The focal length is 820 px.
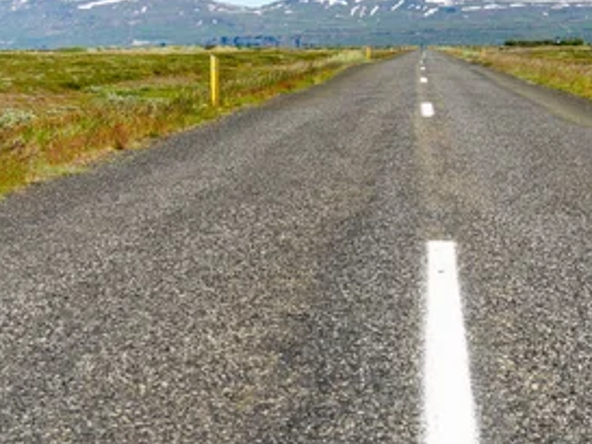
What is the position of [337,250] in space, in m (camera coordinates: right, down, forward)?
(0.34, 0.22, 6.69)

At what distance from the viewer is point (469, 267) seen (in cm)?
603

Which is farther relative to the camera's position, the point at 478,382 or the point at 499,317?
the point at 499,317

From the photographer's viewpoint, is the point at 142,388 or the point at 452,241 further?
the point at 452,241

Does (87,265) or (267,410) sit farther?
(87,265)

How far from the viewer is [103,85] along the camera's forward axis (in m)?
47.2

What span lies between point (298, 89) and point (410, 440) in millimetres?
28651

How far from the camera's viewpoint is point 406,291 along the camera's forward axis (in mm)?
5458

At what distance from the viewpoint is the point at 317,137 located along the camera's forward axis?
14.8 metres

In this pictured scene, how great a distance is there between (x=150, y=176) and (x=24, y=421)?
7453 millimetres

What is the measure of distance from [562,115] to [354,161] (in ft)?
29.8

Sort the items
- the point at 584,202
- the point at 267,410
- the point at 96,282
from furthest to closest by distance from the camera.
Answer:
the point at 584,202 → the point at 96,282 → the point at 267,410

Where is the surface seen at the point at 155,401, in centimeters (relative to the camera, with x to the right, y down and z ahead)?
(-63, 82, 403)

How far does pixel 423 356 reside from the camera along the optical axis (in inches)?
169

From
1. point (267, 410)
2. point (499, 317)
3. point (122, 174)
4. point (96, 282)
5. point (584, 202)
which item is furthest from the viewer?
point (122, 174)

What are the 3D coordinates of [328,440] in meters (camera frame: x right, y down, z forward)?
(0.14, 0.90, 3.51)

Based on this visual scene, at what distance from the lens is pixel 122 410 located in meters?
3.95

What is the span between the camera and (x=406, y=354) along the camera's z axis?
4355mm

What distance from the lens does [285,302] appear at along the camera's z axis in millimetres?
5419

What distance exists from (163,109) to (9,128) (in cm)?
482

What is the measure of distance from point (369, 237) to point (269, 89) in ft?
74.9

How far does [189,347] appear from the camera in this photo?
15.4 ft

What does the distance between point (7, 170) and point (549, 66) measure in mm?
39170
